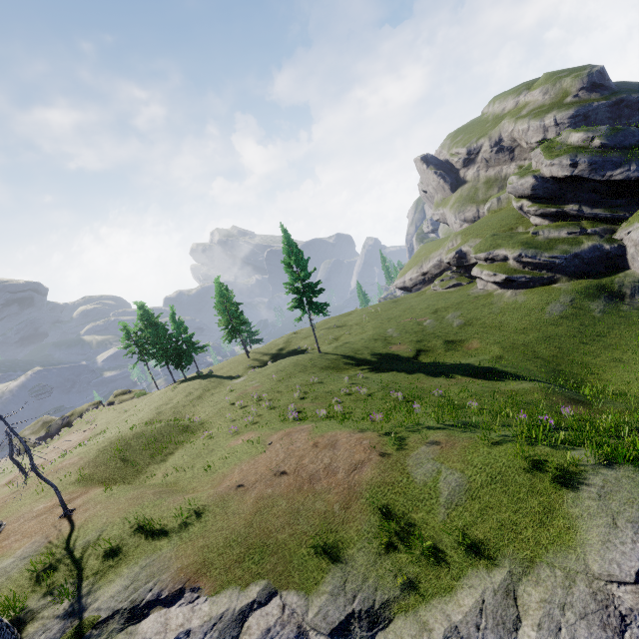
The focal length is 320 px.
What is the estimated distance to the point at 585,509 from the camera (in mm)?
8281

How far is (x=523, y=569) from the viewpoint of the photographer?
796 cm

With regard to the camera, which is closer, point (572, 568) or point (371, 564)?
point (572, 568)

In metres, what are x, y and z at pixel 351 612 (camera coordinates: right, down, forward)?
(0.88, 7.97, 8.69)

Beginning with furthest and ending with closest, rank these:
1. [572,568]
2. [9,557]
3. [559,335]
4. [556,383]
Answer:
[559,335], [556,383], [9,557], [572,568]

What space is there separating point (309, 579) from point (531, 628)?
5776 millimetres

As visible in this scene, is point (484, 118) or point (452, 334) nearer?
point (452, 334)

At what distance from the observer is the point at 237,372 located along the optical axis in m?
45.8

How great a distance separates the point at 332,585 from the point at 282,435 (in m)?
8.72

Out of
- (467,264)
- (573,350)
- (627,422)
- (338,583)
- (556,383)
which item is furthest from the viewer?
(467,264)

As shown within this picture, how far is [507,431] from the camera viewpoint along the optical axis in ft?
44.0

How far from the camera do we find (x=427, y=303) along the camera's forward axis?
4594cm

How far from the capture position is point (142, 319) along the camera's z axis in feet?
157

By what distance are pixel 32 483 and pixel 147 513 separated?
1302 centimetres

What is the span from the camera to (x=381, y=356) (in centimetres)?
3378

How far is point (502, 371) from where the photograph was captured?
2528cm

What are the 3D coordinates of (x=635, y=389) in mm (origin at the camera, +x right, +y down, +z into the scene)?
(20446, 4554, 20672)

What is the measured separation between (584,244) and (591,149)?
10.1m

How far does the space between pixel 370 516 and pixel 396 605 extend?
260 cm

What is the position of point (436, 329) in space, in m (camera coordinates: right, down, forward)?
(13.65, 1.22, 37.19)

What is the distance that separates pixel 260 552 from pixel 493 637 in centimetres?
696

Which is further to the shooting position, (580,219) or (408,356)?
(580,219)

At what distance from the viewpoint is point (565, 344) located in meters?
28.2
